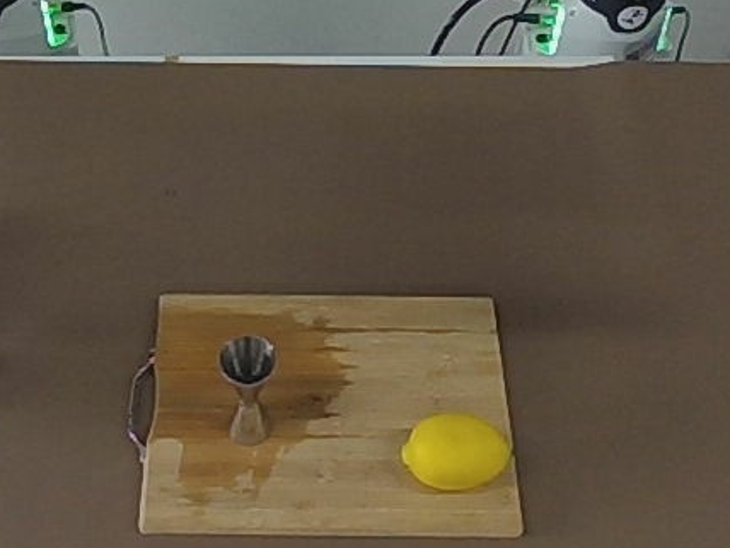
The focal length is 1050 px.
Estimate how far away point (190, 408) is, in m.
0.954
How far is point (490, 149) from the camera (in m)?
1.172
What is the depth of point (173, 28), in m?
2.039
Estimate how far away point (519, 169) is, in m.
1.154
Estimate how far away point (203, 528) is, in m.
0.898
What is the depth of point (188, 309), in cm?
101.7
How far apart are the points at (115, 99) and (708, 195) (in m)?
0.669
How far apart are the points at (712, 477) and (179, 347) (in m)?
0.499
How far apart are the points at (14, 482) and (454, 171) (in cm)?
56.3
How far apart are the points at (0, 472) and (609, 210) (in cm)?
67.3
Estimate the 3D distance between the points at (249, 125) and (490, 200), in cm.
28.1
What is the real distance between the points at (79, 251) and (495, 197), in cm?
44.7
